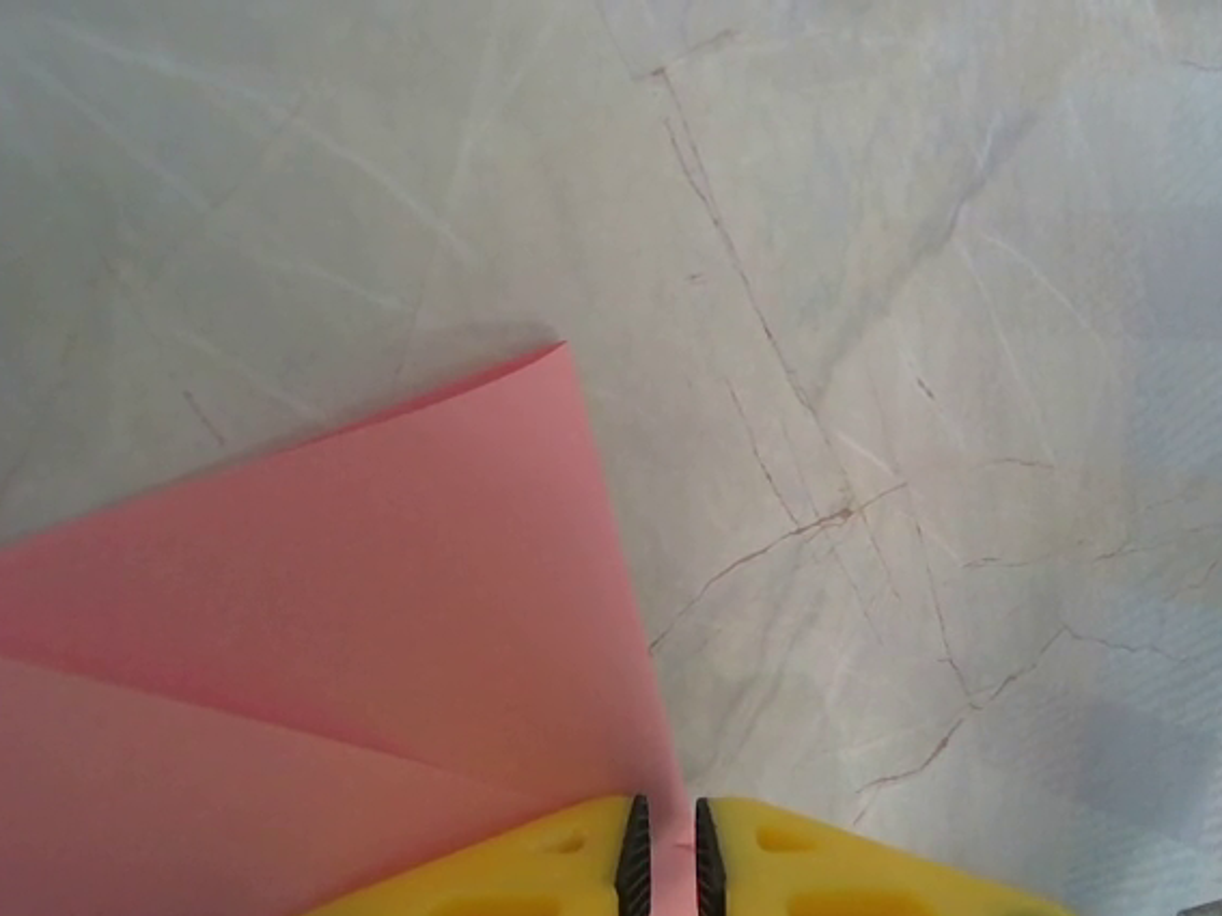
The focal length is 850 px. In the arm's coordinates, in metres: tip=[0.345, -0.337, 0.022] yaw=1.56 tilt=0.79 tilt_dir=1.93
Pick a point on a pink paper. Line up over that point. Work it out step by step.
Pink paper: pixel (373, 647)
Spot straight below the gripper: (645, 826)
Gap right in the picture ≈ -0.029 m
Gap up in the picture ≈ 0.029 m
Picture right, in the arm's axes = (cos(yaw), sin(yaw)) = (cos(1.56), sin(1.56)) = (0.011, 1.000)
Picture up, in the arm's axes = (-sin(yaw), cos(yaw)) = (-1.000, 0.011)
Move = gap right * picture right + gap up * picture up = -0.029 * (0.011, 1.000) + 0.029 * (-1.000, 0.011) = (-0.029, -0.029) m
New position = tip + move = (0.345, -0.337) + (-0.029, -0.029) = (0.316, -0.366) m
Distance to move = sqrt((-0.029)^2 + (-0.029)^2) = 0.041 m
Lined up before the move (within 0.02 m)? 0.041 >= 0.02, so no
